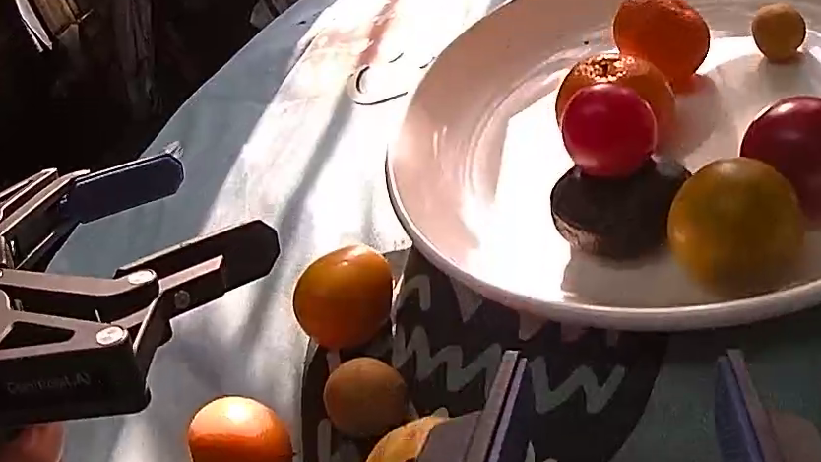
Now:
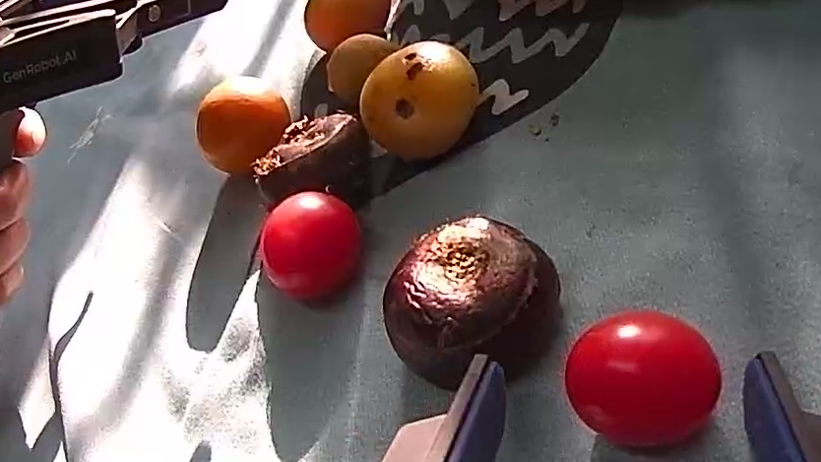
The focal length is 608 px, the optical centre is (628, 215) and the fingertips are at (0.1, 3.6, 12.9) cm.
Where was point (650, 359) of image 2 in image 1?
out of view
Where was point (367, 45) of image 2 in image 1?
[369, 379]
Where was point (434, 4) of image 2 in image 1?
[442, 294]
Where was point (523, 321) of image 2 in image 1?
out of view
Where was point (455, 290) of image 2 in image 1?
out of view
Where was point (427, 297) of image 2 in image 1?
out of view
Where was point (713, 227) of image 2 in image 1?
out of view
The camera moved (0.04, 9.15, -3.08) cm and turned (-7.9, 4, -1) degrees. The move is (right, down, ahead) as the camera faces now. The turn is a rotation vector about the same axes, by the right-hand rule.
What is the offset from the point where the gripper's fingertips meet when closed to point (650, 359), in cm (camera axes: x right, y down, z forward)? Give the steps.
Same point in image 1: out of view, so can't triangulate
Depth ~ 11.2 cm
Right of the camera = (x - centre x) * depth / focal length = (650 - 628) * 11.2 / 608 = 0.4 cm
Down from the camera = (y - centre y) * depth / focal length = (359 - 215) * 11.2 / 608 = 2.7 cm
Offset = (right, down, depth) - fingertips = (0.4, 2.7, 11.2) - (0.1, 3.6, 12.9) = (0.3, -0.9, -1.7) cm
Between the fingers? maybe
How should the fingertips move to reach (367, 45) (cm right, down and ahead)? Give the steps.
Same point in image 1: (369, 379)
Lens distortion: too large to triangulate
Depth ~ 20.9 cm
Right of the camera ~ -9.9 cm
Down from the camera ~ -6.4 cm
Offset = (right, down, depth) - fingertips = (-9.9, -6.4, 20.9) - (0.1, 3.6, 12.9) = (-10.0, -10.0, 8.0) cm
Between the fingers? no
